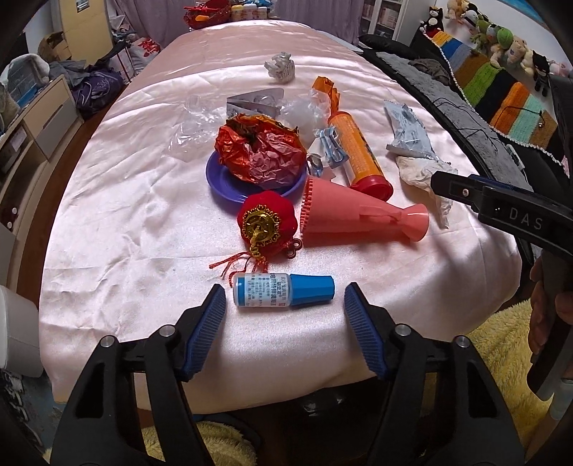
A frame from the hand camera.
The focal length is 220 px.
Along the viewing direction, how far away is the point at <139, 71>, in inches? 51.0 inches
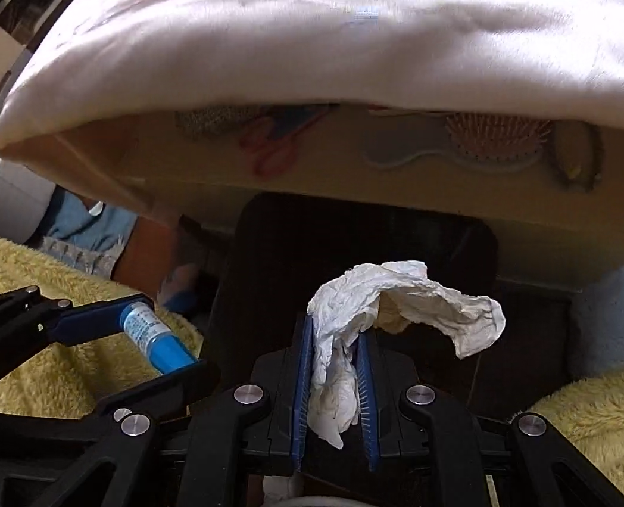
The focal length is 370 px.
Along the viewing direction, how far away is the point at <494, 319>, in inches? 4.7 inches
